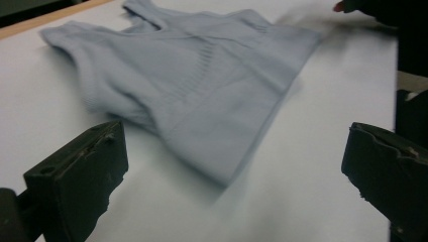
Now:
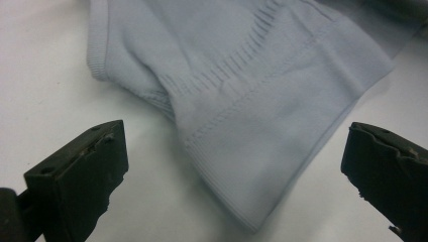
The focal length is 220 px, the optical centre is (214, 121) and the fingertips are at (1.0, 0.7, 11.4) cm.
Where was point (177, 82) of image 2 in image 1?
[152, 100]
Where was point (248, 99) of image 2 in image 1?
[205, 104]
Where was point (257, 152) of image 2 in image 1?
[219, 135]
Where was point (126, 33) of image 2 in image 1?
[109, 77]
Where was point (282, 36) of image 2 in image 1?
[220, 63]
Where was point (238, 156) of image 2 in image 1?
[206, 139]
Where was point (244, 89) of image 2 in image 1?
[201, 98]
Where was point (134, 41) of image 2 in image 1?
[116, 81]
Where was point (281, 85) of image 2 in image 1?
[226, 92]
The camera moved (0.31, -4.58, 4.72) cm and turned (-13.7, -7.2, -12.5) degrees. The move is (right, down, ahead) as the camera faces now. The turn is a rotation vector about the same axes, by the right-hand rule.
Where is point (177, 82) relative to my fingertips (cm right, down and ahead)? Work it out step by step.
Same point in image 1: (152, 100)
Lens distortion: small
Without the rotation = (152, 100) rotated by (13.7, 7.2, 12.5) degrees = (190, 36)
Parallax in y = 36 - 82 = -46 px
Pixels from centre = 36 - 121 = -85 px
Depth = (focal length * move down - pixels from centre * move ahead) / parallax = (220 * (-4.58) - (-85) * 4.72) / (-46) = (-1007.6 - (-401.2)) / (-46) = -606.4 / (-46) = 13.2 cm
Right of the camera = (x - centre x) * depth / focal length = (177 - 214) * 13.2 / 220 = -2.2 cm
Down from the camera = (y - centre y) * depth / focal length = (82 - 121) * 13.2 / 220 = -2.3 cm
Offset = (right, down, depth) - fingertips = (-2.2, -2.3, 13.2) - (1.0, 0.7, 11.4) = (-3.2, -3.0, 1.8) cm
Between the fingers? no
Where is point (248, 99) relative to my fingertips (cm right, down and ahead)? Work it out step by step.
Same point in image 1: (205, 104)
Lens distortion: small
Without the rotation = (205, 104) rotated by (13.7, 7.2, 12.5) degrees = (243, 51)
Parallax in y = 51 - 99 = -48 px
Pixels from centre = 51 - 121 = -70 px
Depth = (focal length * move down - pixels from centre * move ahead) / parallax = (220 * (-4.58) - (-70) * 4.72) / (-48) = (-1007.6 - (-330.4)) / (-48) = -677.2 / (-48) = 14.1 cm
Right of the camera = (x - centre x) * depth / focal length = (248 - 214) * 14.1 / 220 = 2.2 cm
Down from the camera = (y - centre y) * depth / focal length = (99 - 121) * 14.1 / 220 = -1.4 cm
Offset = (right, down, depth) - fingertips = (2.2, -1.4, 14.1) - (1.0, 0.7, 11.4) = (1.2, -2.1, 2.7) cm
Between the fingers? no
